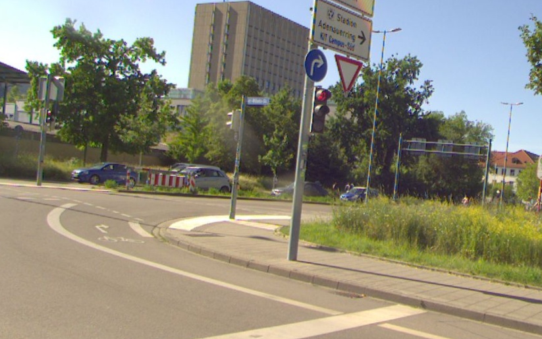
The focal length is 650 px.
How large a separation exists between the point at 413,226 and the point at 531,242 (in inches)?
113

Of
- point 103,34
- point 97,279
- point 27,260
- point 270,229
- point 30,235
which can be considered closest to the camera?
point 97,279

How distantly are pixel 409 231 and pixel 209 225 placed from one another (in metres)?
5.59

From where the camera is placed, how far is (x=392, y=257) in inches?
524

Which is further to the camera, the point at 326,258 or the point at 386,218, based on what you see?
the point at 386,218

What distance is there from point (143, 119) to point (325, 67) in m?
37.0

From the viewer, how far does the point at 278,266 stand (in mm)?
11422

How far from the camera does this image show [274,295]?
9.23 meters

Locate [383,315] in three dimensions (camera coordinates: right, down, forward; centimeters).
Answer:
(152, 189, 854)

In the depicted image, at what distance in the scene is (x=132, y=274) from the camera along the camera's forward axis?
9880mm

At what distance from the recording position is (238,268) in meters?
11.6

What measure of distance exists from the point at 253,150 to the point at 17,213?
5397 cm

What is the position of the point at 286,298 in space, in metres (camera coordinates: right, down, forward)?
(0.23, 1.73, 9.04)

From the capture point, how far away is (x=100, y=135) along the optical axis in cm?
5310

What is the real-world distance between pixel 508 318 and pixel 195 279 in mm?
4601

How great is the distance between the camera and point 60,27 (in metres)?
55.4

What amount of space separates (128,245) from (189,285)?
4.13 m

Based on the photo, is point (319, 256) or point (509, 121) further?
point (509, 121)

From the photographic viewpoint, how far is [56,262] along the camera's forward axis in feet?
33.5

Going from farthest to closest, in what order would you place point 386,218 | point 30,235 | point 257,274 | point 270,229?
point 270,229
point 386,218
point 30,235
point 257,274

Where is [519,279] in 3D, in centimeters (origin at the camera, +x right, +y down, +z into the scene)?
(462, 197, 1147)

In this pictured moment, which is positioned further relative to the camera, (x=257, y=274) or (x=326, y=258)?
(x=326, y=258)

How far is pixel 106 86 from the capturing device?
5349 cm
